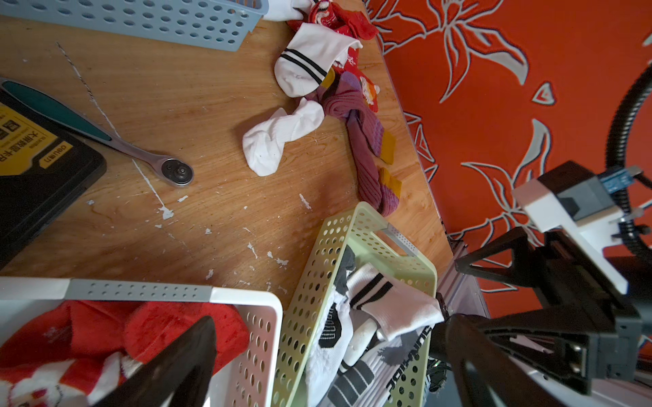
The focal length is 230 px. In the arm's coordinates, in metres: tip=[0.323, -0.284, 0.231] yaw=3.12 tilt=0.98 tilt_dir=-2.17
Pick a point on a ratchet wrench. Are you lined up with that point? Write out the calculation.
Ratchet wrench: at (141, 151)
Where the gripper would land, going straight down: (235, 300)
Gap right in the picture ≈ -0.086 m
Gap up in the picture ≈ 0.130 m
Picture right, in the arm's axes = (cos(yaw), sin(yaw)) = (cos(3.12), sin(3.12)) = (-1.000, 0.022)
Picture up, in the arm's axes = (-sin(yaw), cos(yaw)) = (-0.022, -1.000)
Move = gap right × picture right + gap up × picture up = -0.086 × (-1.000, 0.022) + 0.130 × (-0.022, -1.000) = (0.083, -0.132) m
New position = tip + move = (0.323, -0.284) + (0.083, -0.132) = (0.406, -0.416) m
Length of the move = √(0.083² + (-0.132)²) = 0.156 m
Lined up (within 0.02 m)? 0.156 ≥ 0.02, so no
